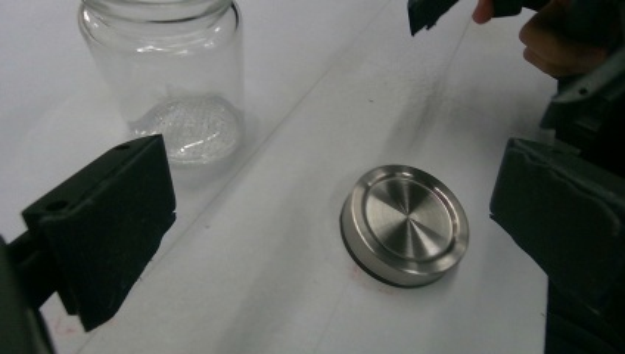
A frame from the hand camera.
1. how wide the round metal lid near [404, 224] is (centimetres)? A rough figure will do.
7
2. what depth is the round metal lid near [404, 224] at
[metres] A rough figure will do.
0.18
